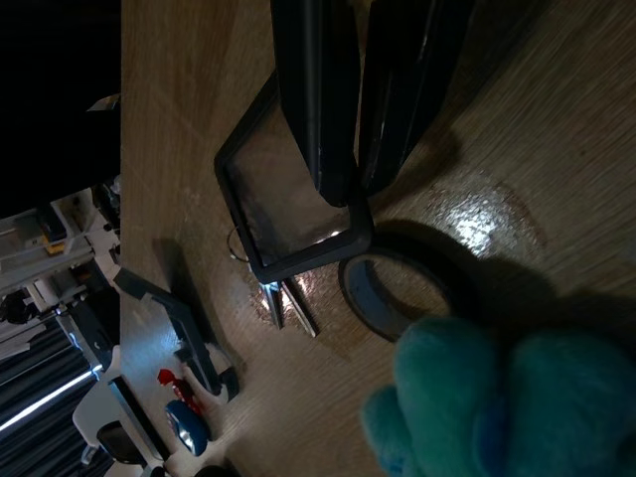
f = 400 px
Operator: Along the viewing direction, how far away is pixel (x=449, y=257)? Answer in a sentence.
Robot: The depth of pixel (x=449, y=257) is 12.6 cm.
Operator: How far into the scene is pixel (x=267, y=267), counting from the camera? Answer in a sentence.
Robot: The distance from the camera to pixel (x=267, y=267) is 16.8 cm.
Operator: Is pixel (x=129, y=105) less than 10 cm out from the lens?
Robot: nope
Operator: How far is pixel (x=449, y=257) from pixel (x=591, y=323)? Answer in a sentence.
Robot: The Euclidean distance from pixel (x=449, y=257) to pixel (x=591, y=323) measures 4.2 cm.
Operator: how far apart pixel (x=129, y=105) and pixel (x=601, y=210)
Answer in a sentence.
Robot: The straight-line distance between pixel (x=129, y=105) and pixel (x=601, y=210) is 23.8 cm.
